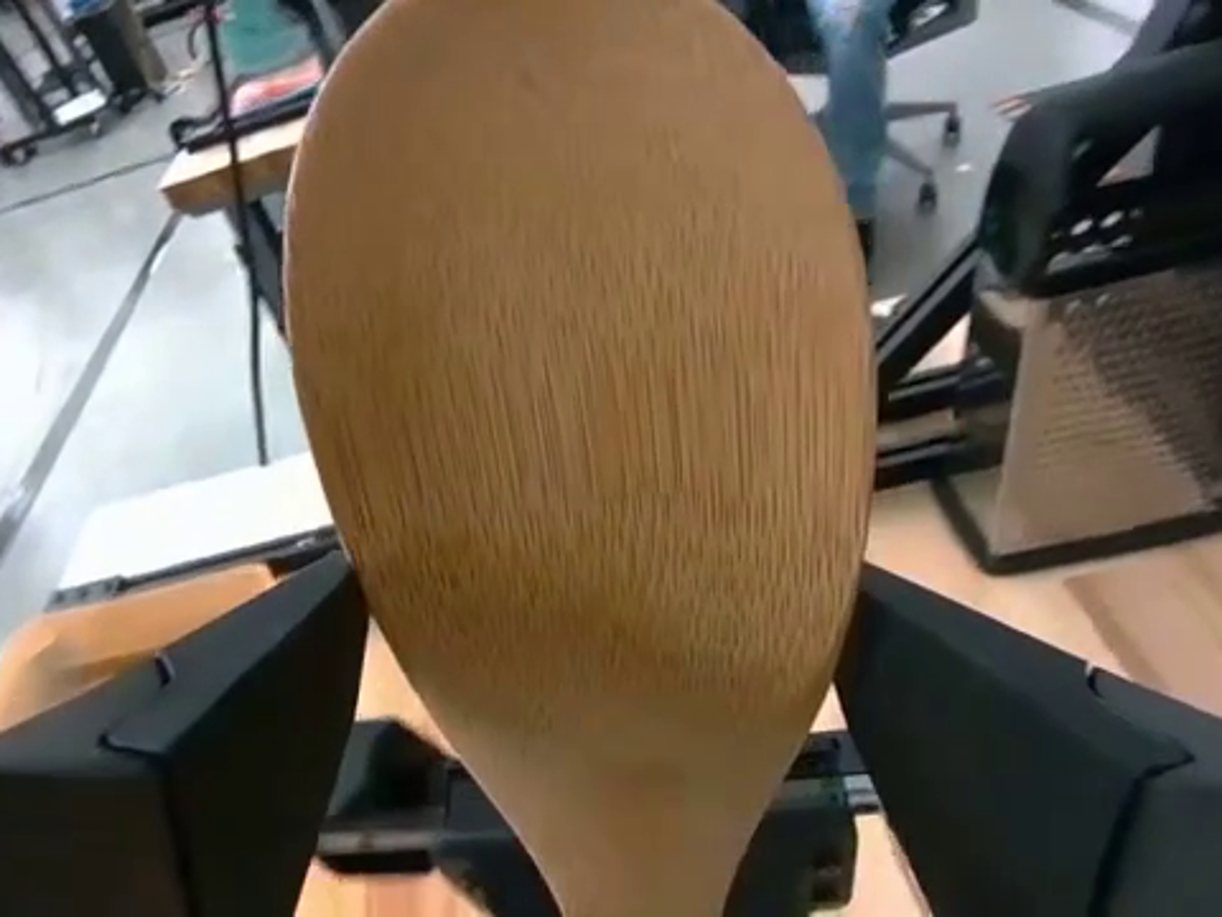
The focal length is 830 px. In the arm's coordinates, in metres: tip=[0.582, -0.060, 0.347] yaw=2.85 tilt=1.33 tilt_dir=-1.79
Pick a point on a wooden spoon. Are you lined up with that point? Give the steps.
Wooden spoon: pixel (581, 334)
Where the gripper would land, going straight down: (603, 609)
Error right in the picture ≈ 0.007 m (measured in the arm's xy plane; from this camera angle, the point appears left of the landing spot)
Error up in the picture ≈ -0.001 m
Picture right, in the arm's axes = (cos(yaw), sin(yaw)) = (cos(2.85), sin(2.85)) = (-0.958, 0.287)
Picture up, in the arm's axes = (-sin(yaw), cos(yaw)) = (-0.287, -0.958)
Move = error right * picture right + error up * picture up = 0.007 * (-0.958, 0.287) + (-0.001) * (-0.287, -0.958) = (-0.006, 0.003) m
Target = tip + move = (0.582, -0.060) + (-0.006, 0.003) = (0.576, -0.057) m
Distance to move = sqrt((-0.006)^2 + 0.003^2) = 0.007 m
Lined up (within 0.02 m)? 0.007 < 0.02, so yes
